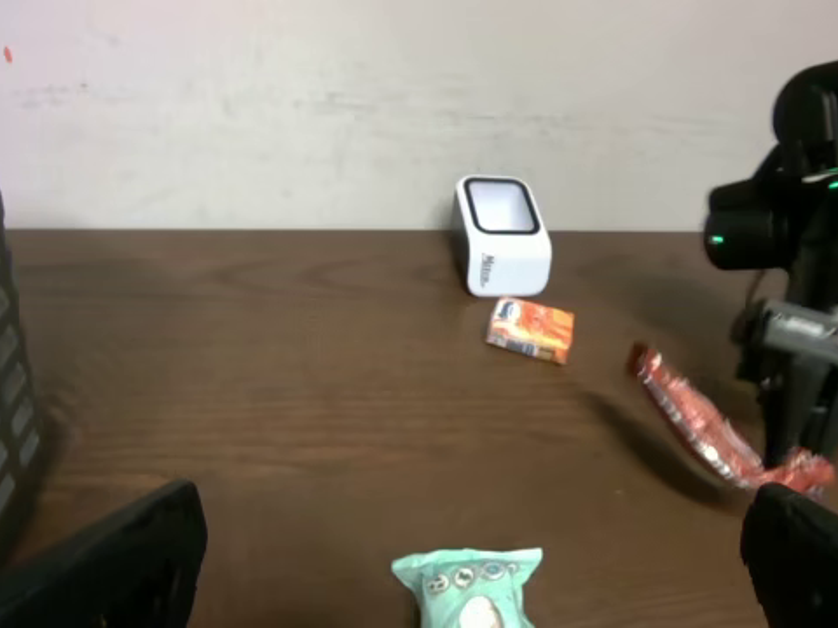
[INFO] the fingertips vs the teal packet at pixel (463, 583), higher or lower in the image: higher
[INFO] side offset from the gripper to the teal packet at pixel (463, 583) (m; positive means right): -0.003
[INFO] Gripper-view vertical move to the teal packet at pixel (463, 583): down
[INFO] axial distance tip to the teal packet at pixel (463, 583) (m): 0.137
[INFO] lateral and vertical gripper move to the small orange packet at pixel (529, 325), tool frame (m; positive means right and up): [0.054, -0.165]
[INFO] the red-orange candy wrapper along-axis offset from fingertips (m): 0.215
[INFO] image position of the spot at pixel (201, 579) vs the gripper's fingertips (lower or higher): lower
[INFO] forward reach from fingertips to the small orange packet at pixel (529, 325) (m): 0.391
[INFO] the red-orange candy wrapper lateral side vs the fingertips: right
